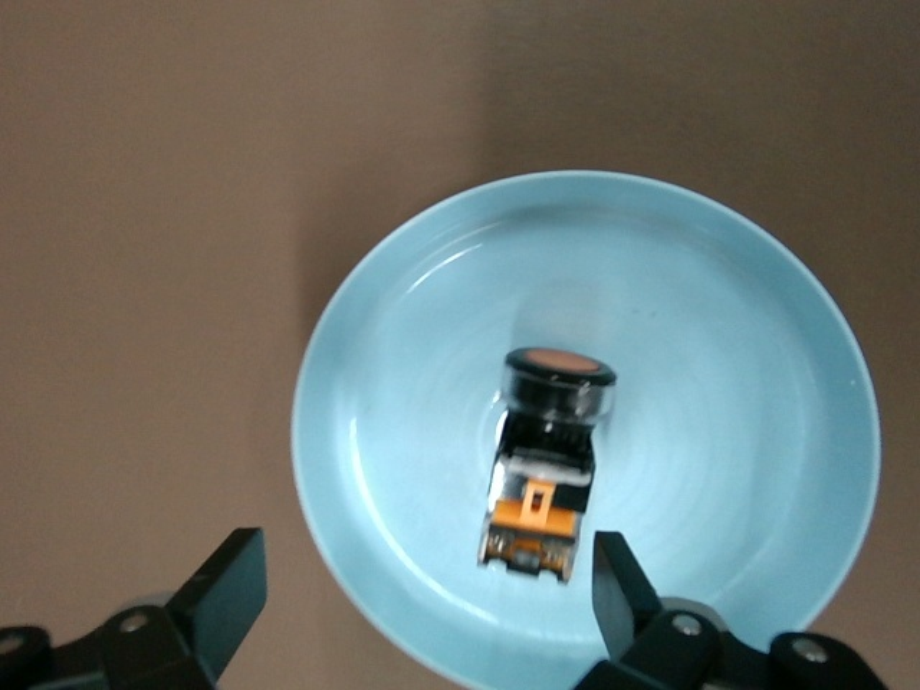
how far is the blue plate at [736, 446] in front of gripper along the direction its pointing 21 mm
For alignment with the blue plate, how should the TCP move sideways and vertically in the tool frame? right: 100 mm, then up: 29 mm
